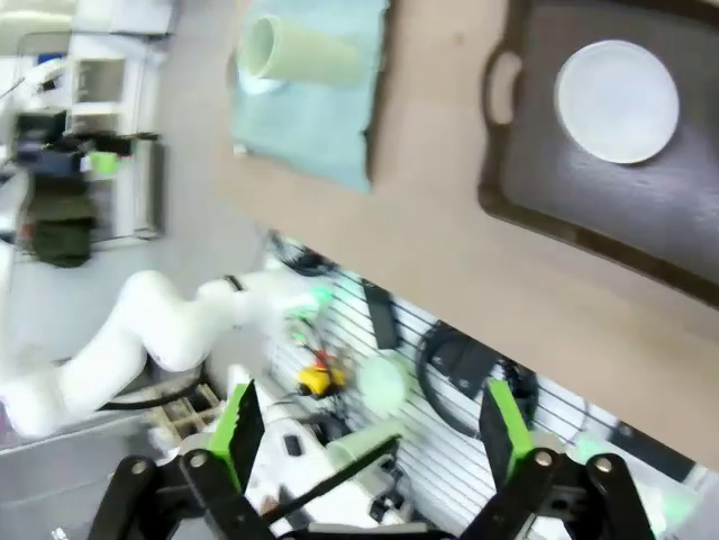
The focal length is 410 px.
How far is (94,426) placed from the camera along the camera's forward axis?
2.913 m

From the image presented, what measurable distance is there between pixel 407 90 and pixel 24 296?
160.81 inches

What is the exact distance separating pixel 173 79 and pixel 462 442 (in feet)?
11.780

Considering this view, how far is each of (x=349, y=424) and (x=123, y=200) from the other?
3.745 m

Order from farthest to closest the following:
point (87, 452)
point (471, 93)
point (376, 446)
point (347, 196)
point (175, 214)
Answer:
point (175, 214) → point (87, 452) → point (376, 446) → point (347, 196) → point (471, 93)

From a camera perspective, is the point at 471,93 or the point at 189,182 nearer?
the point at 471,93

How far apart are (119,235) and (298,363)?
11.701 ft

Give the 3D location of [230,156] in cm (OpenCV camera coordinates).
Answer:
(-29.5, -27.0, 83.7)

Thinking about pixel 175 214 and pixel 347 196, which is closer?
pixel 347 196

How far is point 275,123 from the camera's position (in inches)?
26.43

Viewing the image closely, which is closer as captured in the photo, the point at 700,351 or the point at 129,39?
the point at 700,351

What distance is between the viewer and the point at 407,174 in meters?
0.527

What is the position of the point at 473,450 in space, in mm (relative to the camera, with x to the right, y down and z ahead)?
(200, 316, 692)

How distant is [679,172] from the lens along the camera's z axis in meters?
0.295

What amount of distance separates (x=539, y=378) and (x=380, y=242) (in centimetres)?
32.8

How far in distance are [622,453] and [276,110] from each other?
795mm

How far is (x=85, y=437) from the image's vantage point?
108.21 inches

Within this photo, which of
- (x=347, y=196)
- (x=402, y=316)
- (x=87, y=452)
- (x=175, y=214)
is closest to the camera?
(x=347, y=196)

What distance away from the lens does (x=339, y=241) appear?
0.639 m

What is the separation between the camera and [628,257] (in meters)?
0.340

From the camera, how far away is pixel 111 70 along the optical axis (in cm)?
279.0

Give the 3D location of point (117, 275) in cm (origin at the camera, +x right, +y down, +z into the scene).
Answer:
(-255.0, -4.7, 367.0)

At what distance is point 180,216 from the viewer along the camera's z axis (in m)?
3.234
